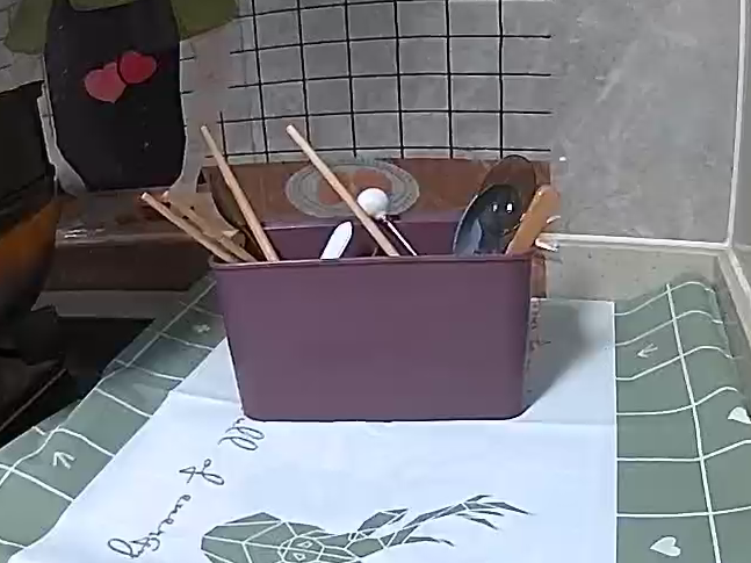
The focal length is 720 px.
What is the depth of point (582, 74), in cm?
50.2
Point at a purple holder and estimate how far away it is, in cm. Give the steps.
Location: (355, 338)
Endpoints: (225, 321), (528, 316)
Size in pixels = √((528 - 225)² + (321 - 316)²) = 303 px
Physical size ≈ 17.9 cm
Distance = focal length · physical size / size in pixels = 720 · 17.9 / 303 = 42.5 cm
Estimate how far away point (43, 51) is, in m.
0.564
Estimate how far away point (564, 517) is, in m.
0.356
